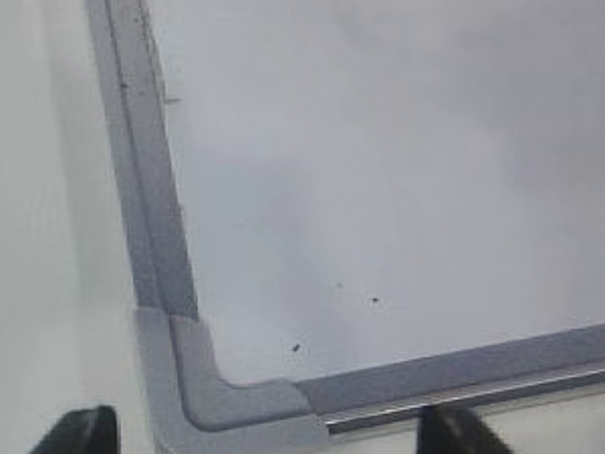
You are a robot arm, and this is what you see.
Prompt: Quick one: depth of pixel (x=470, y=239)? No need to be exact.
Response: Close to 30 centimeters.

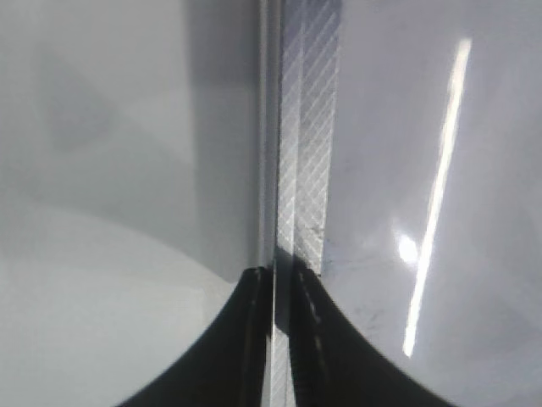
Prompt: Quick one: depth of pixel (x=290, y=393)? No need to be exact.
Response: Close to 14 centimeters.

